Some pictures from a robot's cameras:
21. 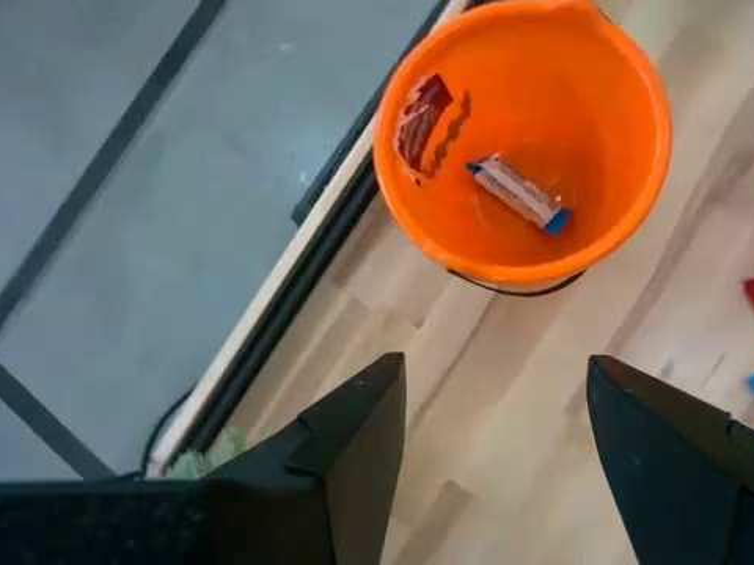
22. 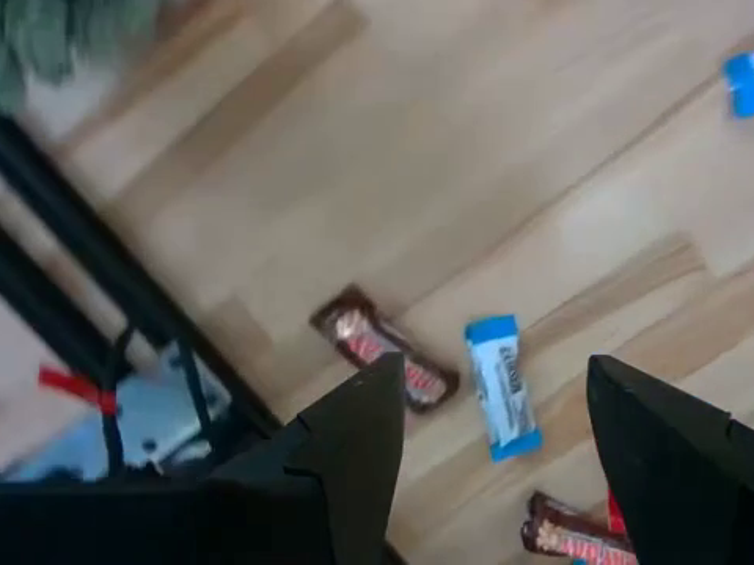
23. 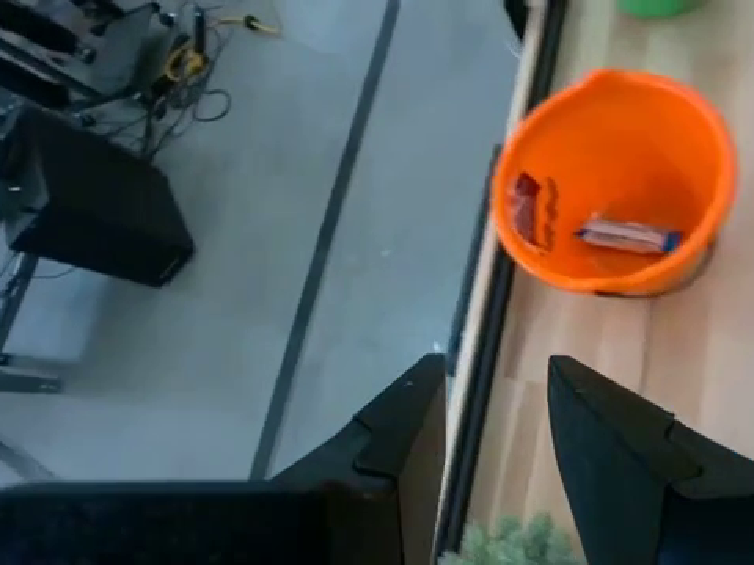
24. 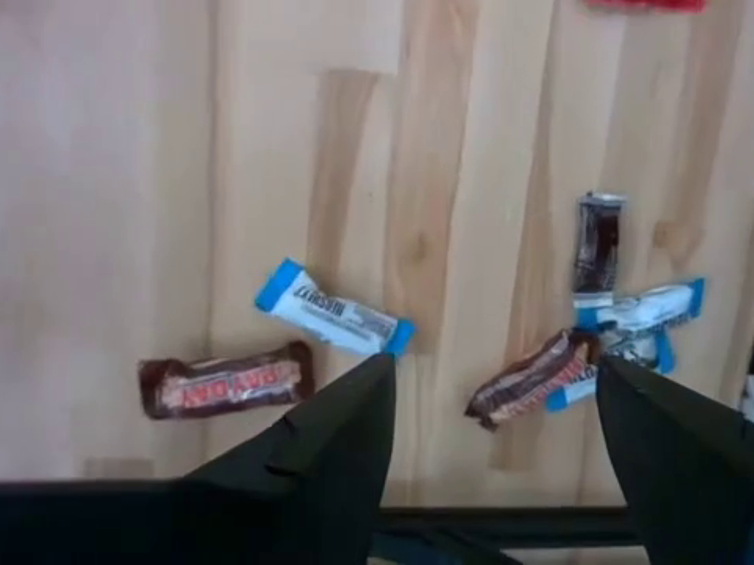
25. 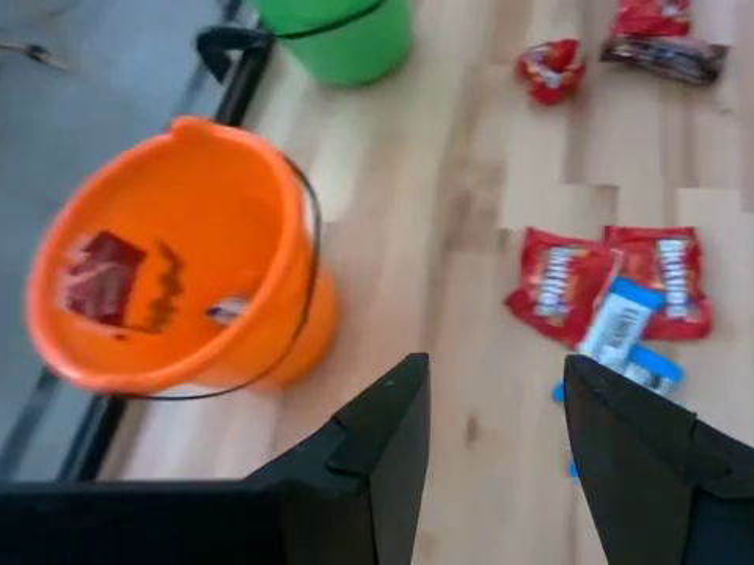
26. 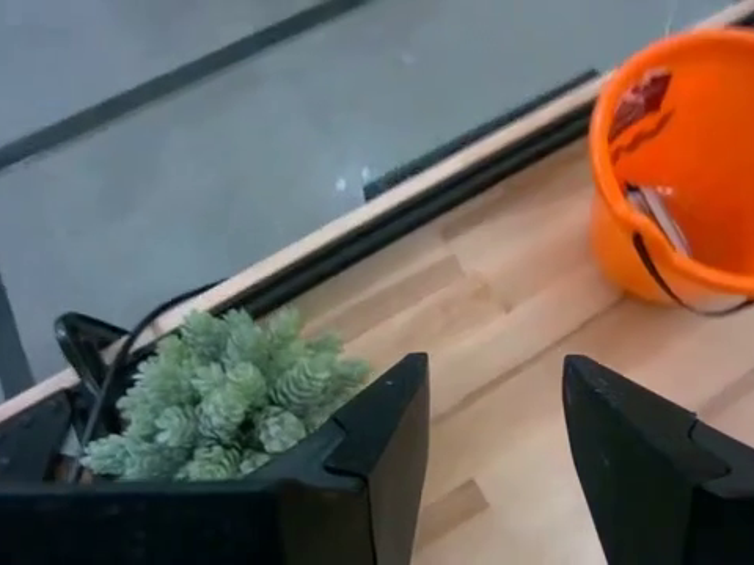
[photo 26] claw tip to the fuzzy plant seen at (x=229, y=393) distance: 0.183 m
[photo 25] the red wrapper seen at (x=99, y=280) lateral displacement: left: 0.238 m
